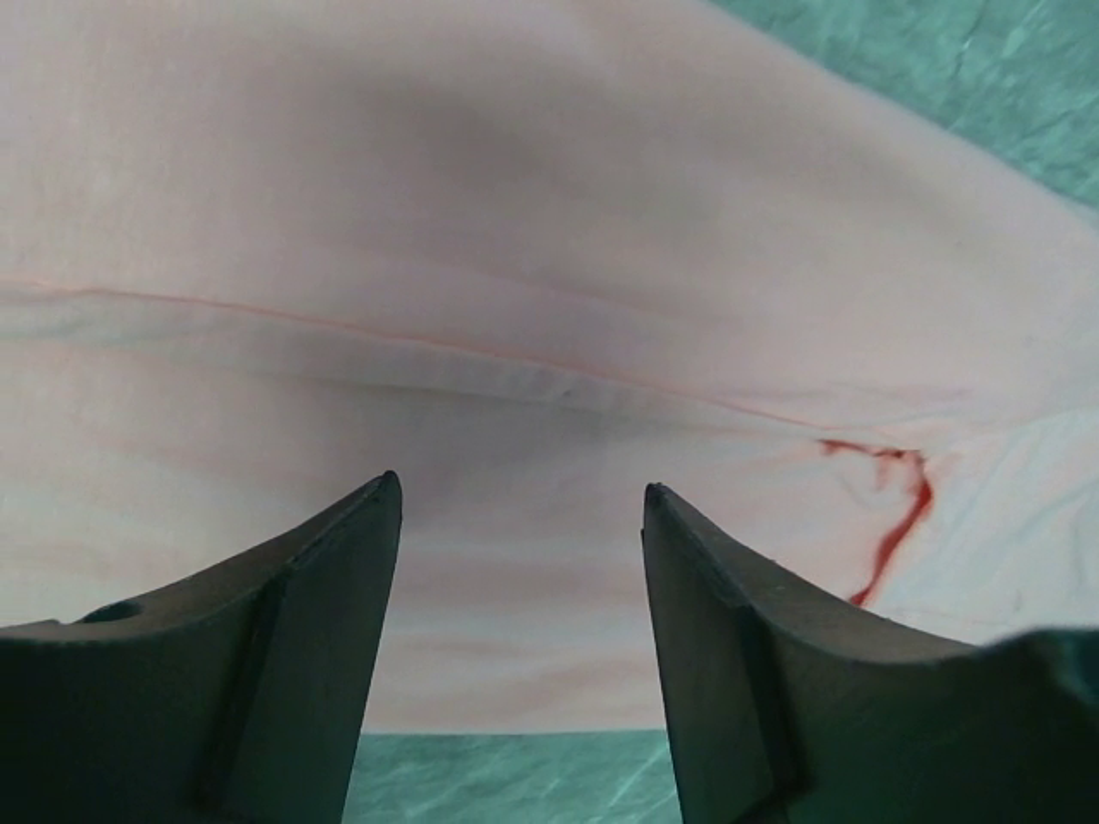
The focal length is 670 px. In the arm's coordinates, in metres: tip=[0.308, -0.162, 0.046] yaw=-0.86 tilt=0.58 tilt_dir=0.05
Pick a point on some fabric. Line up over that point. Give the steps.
Fabric: at (540, 258)
Where the gripper would land: (477, 431)
Offset right in the picture: about 0.016 m
Offset up in the picture: about 0.045 m
Picture right, in the arm's axes = (cos(yaw), sin(yaw)) = (cos(-0.86), sin(-0.86)) = (0.652, -0.758)
Picture up, in the arm's axes = (-sin(yaw), cos(yaw)) = (0.758, 0.652)
Move = offset right * picture right + offset up * picture up = 0.016 * (0.652, -0.758) + 0.045 * (0.758, 0.652) = (0.045, 0.017) m
Goal = tip + move = (0.308, -0.162) + (0.045, 0.017) = (0.353, -0.145) m
Length of the move = sqrt(0.045^2 + 0.017^2) = 0.048 m
Already lined up (within 0.02 m)? 0.048 >= 0.02, so no
